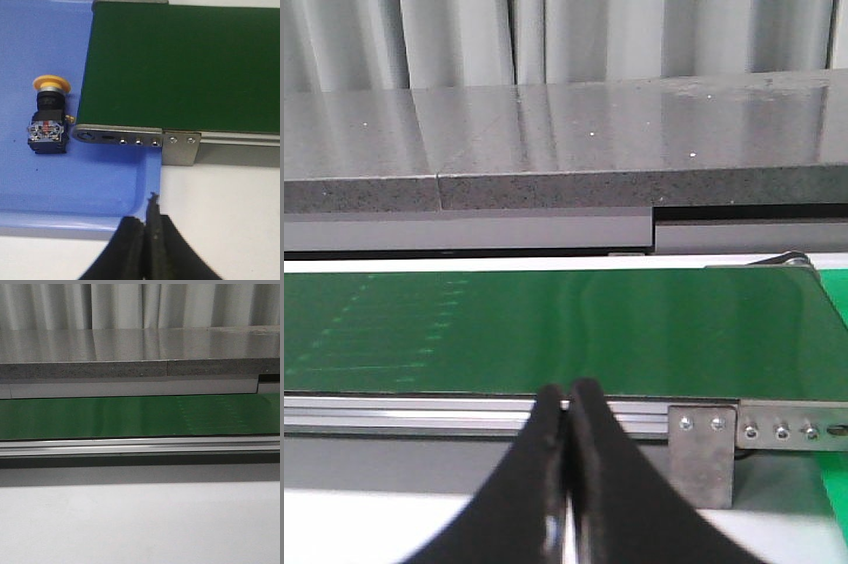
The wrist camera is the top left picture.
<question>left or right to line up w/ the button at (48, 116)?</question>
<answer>left</answer>
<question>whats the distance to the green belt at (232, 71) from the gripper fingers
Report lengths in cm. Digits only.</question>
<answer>25.7</answer>
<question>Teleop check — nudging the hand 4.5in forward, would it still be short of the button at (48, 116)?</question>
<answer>yep</answer>
